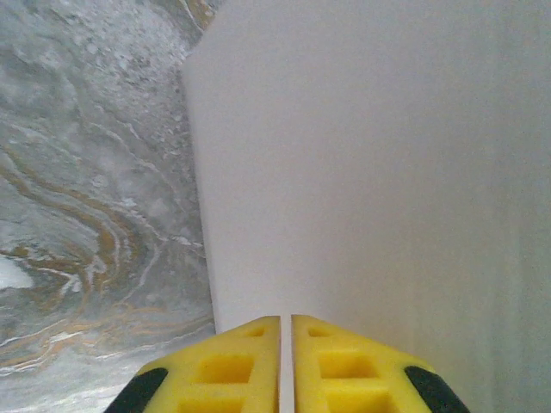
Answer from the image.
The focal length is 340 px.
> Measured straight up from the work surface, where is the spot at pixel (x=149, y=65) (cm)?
0.0cm
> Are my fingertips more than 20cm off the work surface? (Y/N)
N
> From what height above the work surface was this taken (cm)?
17.0cm
